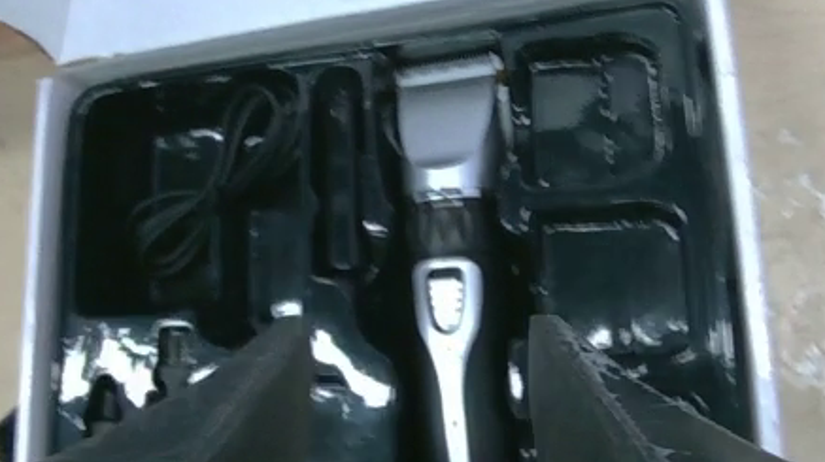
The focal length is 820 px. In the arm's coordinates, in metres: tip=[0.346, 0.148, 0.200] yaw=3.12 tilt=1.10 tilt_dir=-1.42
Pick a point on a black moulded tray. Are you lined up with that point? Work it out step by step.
Black moulded tray: at (610, 202)
Going straight down, the gripper lands at: (575, 380)
Gap right in the image ≈ 0.023 m
Gap up in the image ≈ 0.057 m
Image right, in the arm's axes = (cos(yaw), sin(yaw)) = (cos(3.12), sin(3.12)) = (-1.000, 0.022)
Image up, in the arm's axes = (-sin(yaw), cos(yaw)) = (-0.022, -1.000)
Move = gap right · image right + gap up · image up = 0.023 · (-1.000, 0.022) + 0.057 · (-0.022, -1.000) = (-0.024, -0.056) m
Goal = tip + move = (0.346, 0.148) + (-0.024, -0.056) = (0.322, 0.092) m
Length of the move = √((-0.024)² + (-0.056)²) = 0.061 m
Lined up (within 0.02 m)? 0.061 ≥ 0.02, so no
